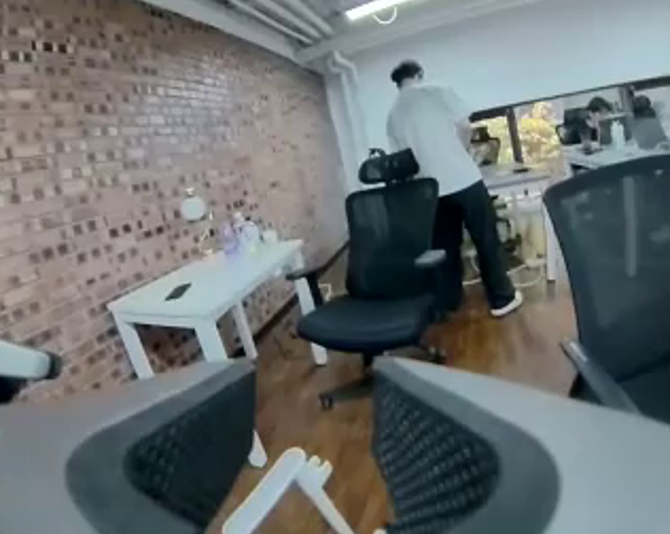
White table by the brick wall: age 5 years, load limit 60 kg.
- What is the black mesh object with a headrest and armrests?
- An office chair
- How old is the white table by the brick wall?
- The white table by the brick wall is 5 years old.
- From where this photo was taken, how far away is the spot @ [268, 494]? I need it in m. Tell me briefly.
- Depth: 0.33 metres.
- Looking at this photo, what's the depth of pixel [287, 236]? I need it in m. Tell me briefly.
- Roughly 2.76 metres.
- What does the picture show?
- A person in a white shirt and dark trousers stands with their back to the camera in a room with black chairs, white tables and a brick wall, with gripper jaws in the foreground.
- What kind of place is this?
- An office
- Find the depth of pixel [202, 278]. I need it in m. Tell me briefly.
- It's roughly 1.39 metres from the lens.
